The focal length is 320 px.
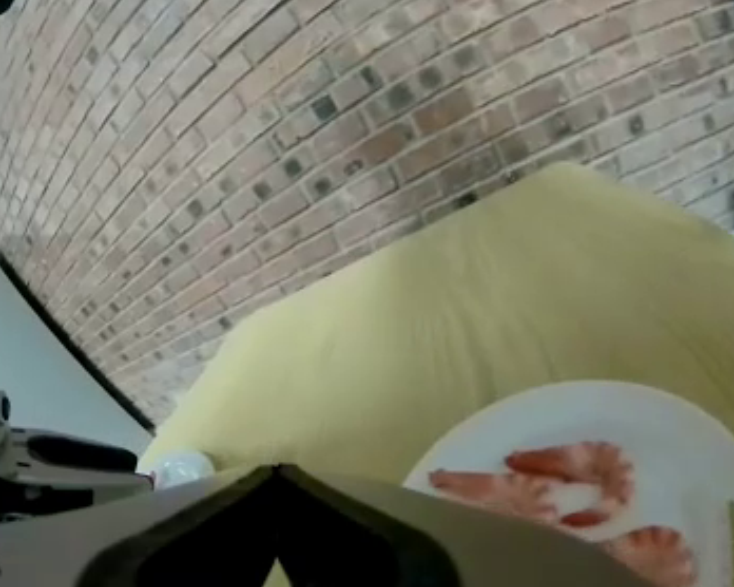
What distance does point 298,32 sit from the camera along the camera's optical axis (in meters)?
0.499

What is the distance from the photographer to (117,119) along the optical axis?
563mm

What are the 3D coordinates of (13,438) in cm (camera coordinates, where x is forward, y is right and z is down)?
(12.0, -23.8, 10.3)

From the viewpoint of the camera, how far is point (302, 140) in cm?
60.4

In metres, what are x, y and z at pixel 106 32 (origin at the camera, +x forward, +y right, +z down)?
(0.454, -0.547, -0.630)

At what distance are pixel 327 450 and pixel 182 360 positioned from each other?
96.9cm

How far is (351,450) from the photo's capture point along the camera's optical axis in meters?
0.201

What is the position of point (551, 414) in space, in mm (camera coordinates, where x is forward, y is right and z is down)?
(149, 93, 57)

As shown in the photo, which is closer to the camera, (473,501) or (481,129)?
(473,501)

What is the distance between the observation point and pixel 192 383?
1.016 m

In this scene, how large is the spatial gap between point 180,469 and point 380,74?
0.680 meters

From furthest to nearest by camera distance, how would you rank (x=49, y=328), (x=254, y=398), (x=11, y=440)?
(x=49, y=328) → (x=254, y=398) → (x=11, y=440)

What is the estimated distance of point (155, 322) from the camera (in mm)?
880

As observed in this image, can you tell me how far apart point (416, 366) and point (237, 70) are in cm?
64.4

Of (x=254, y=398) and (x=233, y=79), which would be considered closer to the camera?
(x=254, y=398)

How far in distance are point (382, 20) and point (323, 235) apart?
443 mm

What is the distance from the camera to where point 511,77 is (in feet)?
1.729

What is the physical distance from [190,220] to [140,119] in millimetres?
280

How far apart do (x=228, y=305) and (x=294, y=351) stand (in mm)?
540

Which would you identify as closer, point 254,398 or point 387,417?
point 387,417

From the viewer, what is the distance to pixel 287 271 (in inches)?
29.74

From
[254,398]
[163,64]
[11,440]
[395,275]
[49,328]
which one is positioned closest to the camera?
[11,440]

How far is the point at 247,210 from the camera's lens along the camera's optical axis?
682 millimetres
